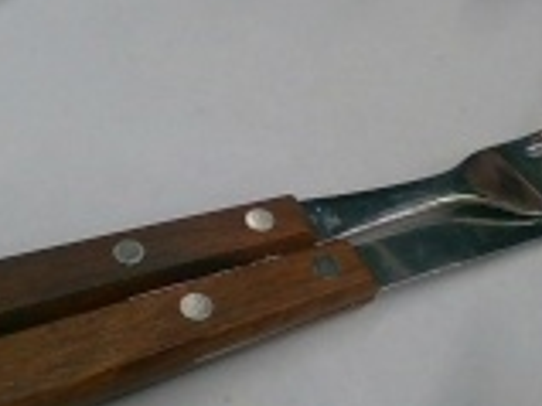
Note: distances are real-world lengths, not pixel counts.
| d(the spot at pixel (223, 168), the spot at pixel (345, 196)) | 2.9 cm |
| the spot at pixel (76, 25) z-depth | 19.8 cm |
| the spot at pixel (345, 196) depth | 16.3 cm |
| the spot at pixel (513, 199) distance to camera | 17.0 cm |
| the spot at pixel (185, 397) observed depth | 13.1 cm |
